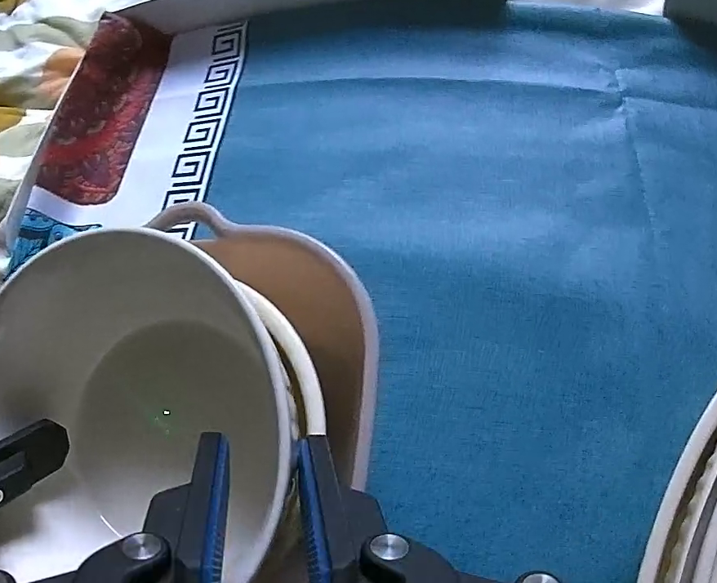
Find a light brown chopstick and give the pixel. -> not in view
Find a white bowl. Give the pixel, then the depth in m. -> x=127, y=388, 0.15 meters
Camera distance of point x=634, y=14, in m? No need to be exact. Just the number. -> 0.24
Point to the blue cloth. -> x=544, y=192
Where in the image can you see a beige dish? -> x=331, y=322
